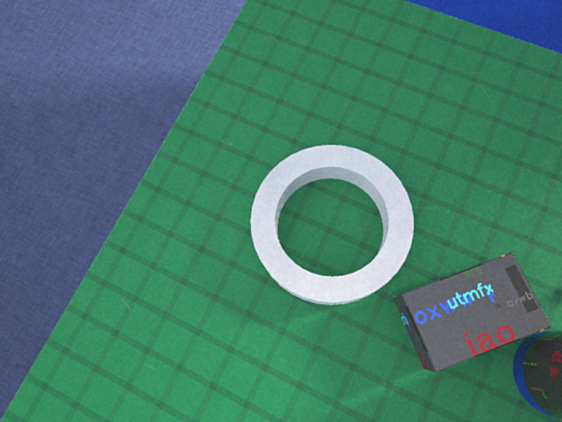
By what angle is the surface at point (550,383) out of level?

roughly 90 degrees

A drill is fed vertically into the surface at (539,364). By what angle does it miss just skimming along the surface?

roughly 0 degrees

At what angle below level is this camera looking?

roughly 74 degrees

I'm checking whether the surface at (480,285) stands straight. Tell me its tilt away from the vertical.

roughly 90 degrees

